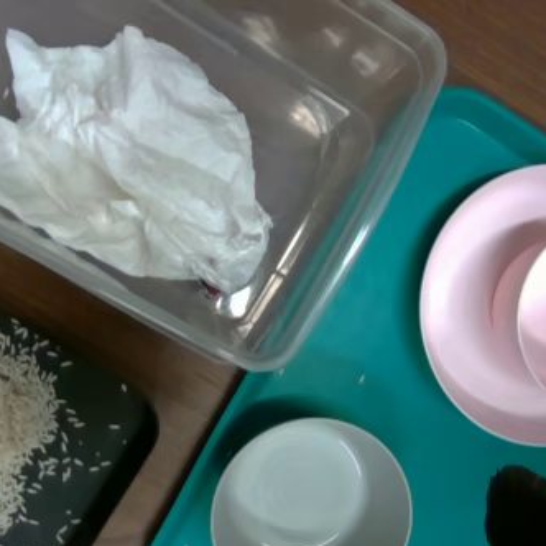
Sideways adjustment for the bowl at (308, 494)? In m, please. Round it.
Answer: 0.05 right
In this wrist-cam shot, is the crumpled napkin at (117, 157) right of the fingers?
Answer: no
Measured only along the gripper's pointing direction, how far away from the fingertips is the crumpled napkin? In m, please. Round it.
Answer: 0.22
How far must I push the gripper forward so the fingertips line up with the bowl? In m, please. Round it.
Answer: 0.19
